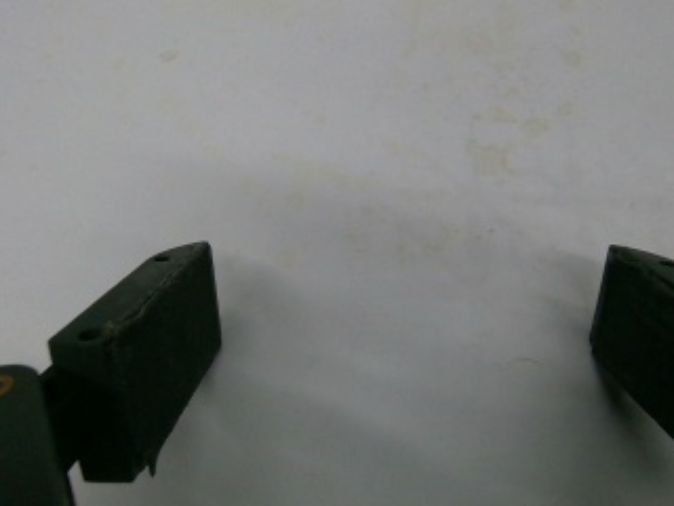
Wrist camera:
The spot at pixel column 287, row 66 sits deeper in the scene than the spot at pixel column 371, row 304, by 3.4 centimeters.
The photo places the spot at pixel column 380, row 249 at a depth of 11.1 centimeters.
In this image, the depth of the spot at pixel column 649, row 148 is roughly 12.1 centimeters.
Given the spot at pixel column 609, row 426 and the spot at pixel column 363, row 176, the farther one from the lens is the spot at pixel column 363, row 176.
From the viewpoint of this photo, the spot at pixel column 580, row 222 is 11.3 centimeters away.
